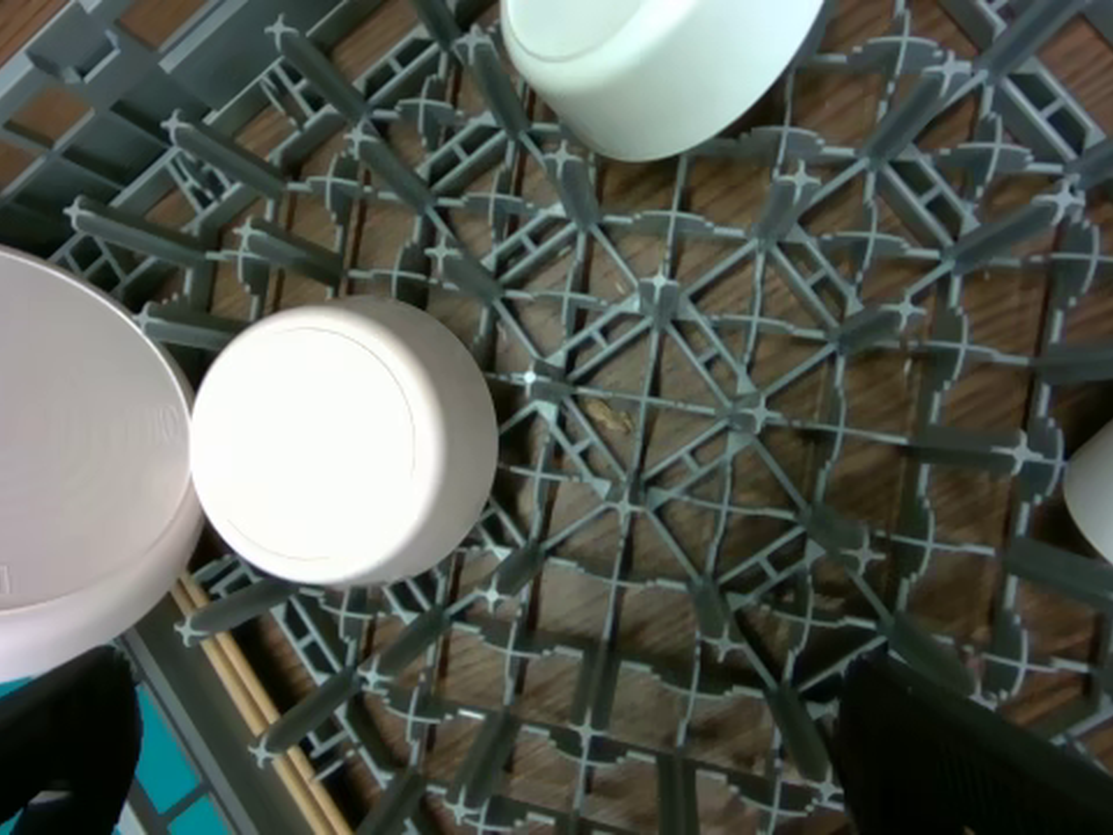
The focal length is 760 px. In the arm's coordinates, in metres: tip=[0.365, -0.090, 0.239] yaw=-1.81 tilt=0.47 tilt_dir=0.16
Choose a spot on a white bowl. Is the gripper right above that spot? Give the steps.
White bowl: at (344, 418)
Going straight down, the gripper lands at: (594, 498)
Error right in the picture ≈ -0.081 m
Error up in the picture ≈ 0.034 m
Picture right, in the arm's axes = (cos(yaw), sin(yaw)) = (cos(-1.81), sin(-1.81)) = (-0.237, -0.972)
Picture up, in the arm's axes = (-sin(yaw), cos(yaw)) = (0.972, -0.237)
Move = error right · picture right + error up · picture up = -0.081 · (-0.237, -0.972) + 0.034 · (0.972, -0.237) = (0.052, 0.071) m
New position = tip + move = (0.365, -0.090) + (0.052, 0.071) = (0.417, -0.019) m
Length of the move = √(0.052² + 0.071²) = 0.088 m
Lined up (within 0.02 m)? 0.088 ≥ 0.02, so no
